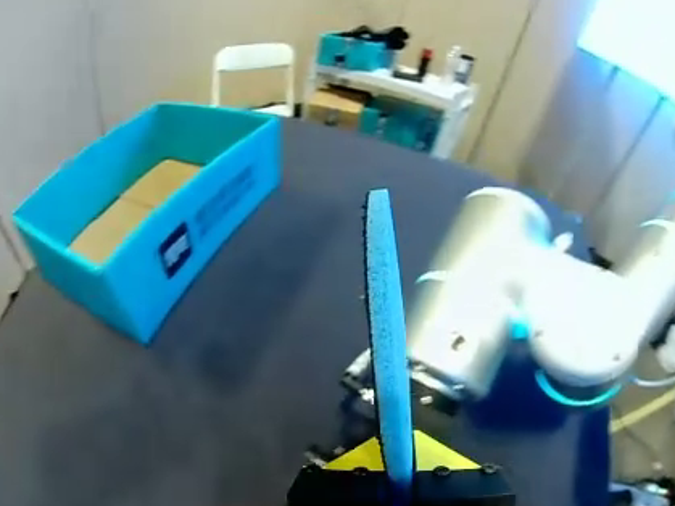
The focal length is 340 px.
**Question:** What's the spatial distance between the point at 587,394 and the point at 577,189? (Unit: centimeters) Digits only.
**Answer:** 188.9

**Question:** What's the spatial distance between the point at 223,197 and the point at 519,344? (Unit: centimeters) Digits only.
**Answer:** 47.4

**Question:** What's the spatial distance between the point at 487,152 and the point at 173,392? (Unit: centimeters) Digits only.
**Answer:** 206.4

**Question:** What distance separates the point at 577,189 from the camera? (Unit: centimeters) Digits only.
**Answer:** 161.5

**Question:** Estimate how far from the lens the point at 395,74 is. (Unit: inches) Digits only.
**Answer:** 59.8

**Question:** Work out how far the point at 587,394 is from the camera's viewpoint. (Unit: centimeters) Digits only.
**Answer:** 22.2

